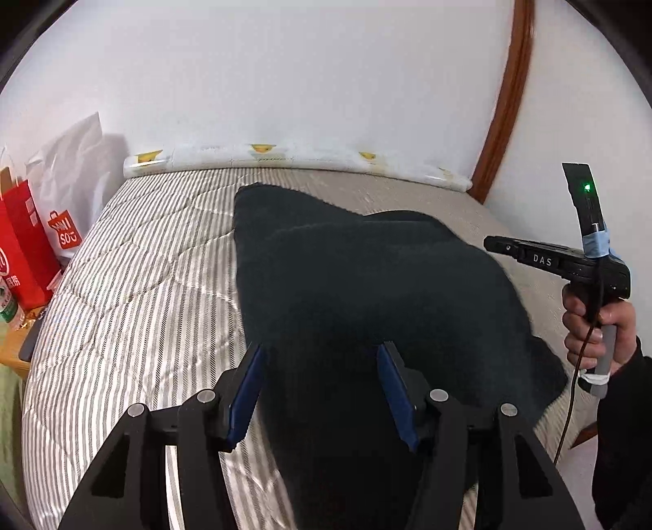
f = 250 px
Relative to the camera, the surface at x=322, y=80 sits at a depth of 40 cm.
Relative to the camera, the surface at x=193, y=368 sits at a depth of 16 cm.
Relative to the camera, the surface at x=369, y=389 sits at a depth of 12 cm.
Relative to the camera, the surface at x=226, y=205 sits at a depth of 34 cm.
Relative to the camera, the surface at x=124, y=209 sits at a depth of 29 cm.
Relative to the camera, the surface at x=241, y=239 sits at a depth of 23 cm.
